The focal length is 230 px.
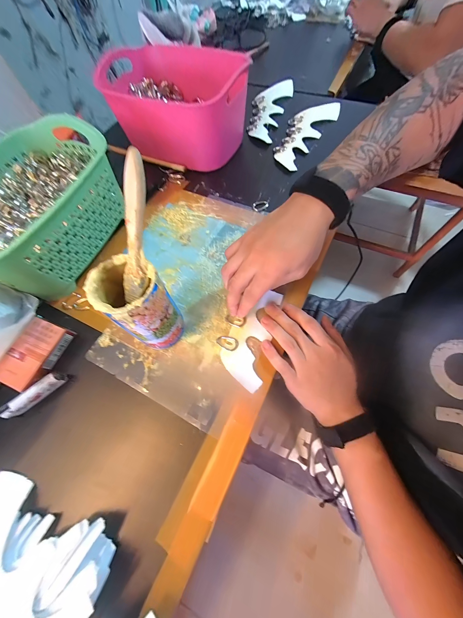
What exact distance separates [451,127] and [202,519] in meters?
0.487

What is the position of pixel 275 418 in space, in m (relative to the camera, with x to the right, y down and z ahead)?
(0.084, 0.208, 0.429)

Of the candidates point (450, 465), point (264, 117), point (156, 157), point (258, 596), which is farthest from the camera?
point (258, 596)

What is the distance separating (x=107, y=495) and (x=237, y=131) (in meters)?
0.646

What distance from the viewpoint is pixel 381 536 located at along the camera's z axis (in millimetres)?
246

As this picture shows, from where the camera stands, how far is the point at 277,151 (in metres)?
0.481

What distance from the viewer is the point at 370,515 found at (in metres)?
0.255

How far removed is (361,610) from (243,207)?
1251 mm

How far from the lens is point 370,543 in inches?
10.07

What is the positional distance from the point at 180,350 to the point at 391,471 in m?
0.290

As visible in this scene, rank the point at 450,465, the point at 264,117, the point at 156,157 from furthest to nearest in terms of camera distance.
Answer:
1. the point at 264,117
2. the point at 156,157
3. the point at 450,465

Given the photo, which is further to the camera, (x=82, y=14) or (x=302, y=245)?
(x=82, y=14)

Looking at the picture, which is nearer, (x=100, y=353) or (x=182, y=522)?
(x=182, y=522)

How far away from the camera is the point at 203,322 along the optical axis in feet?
1.073

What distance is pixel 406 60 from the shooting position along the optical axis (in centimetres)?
58.5

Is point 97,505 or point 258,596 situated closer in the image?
point 97,505

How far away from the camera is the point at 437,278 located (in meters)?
0.268

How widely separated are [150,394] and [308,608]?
1.029 metres

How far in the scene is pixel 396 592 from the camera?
23.3cm

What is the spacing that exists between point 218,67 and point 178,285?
18.43 inches

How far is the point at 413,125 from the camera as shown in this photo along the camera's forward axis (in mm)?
236

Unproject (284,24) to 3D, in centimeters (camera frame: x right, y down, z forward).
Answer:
(20.7, -110.6, 88.2)

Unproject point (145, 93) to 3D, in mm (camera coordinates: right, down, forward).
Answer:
(-188, -469, 494)
